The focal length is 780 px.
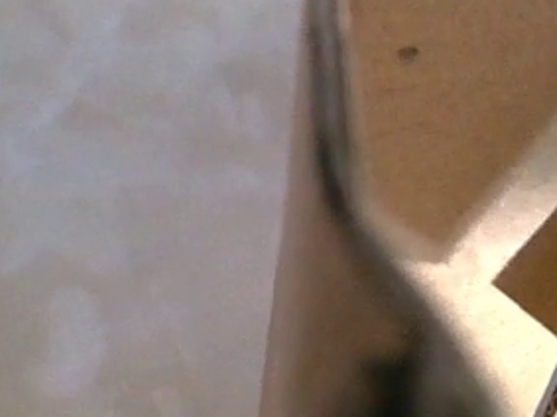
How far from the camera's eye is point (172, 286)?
7.40 inches

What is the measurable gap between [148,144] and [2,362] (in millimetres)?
69

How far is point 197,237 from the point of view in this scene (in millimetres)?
197

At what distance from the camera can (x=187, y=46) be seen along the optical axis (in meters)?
0.228

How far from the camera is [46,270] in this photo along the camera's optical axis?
181mm

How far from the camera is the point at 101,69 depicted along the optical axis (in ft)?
0.706

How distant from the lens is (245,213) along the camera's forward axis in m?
0.204

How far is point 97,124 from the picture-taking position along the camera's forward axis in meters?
0.206

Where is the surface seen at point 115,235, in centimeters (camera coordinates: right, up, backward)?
(-4.0, -0.7, -19.1)

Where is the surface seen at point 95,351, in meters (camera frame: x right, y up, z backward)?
(-0.042, -0.032, -0.175)

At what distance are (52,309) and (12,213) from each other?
0.089 feet

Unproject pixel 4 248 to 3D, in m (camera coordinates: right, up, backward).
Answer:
(-0.065, -0.010, -0.181)

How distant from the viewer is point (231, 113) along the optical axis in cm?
22.0

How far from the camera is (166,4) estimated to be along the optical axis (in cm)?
23.4
